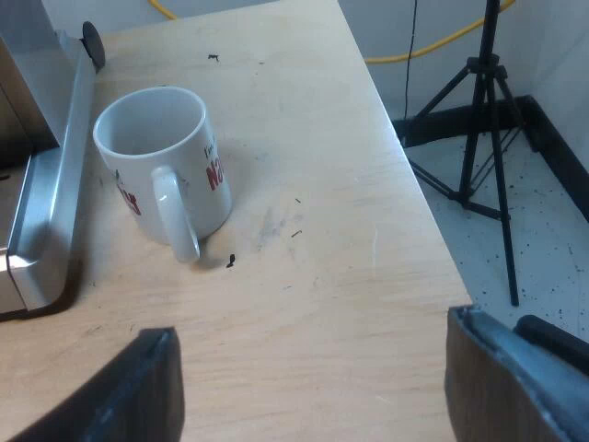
### need width of the white mug
Use cm.
7.8 cm

### What's the overall length of the white mug? Use cm.
12.2 cm

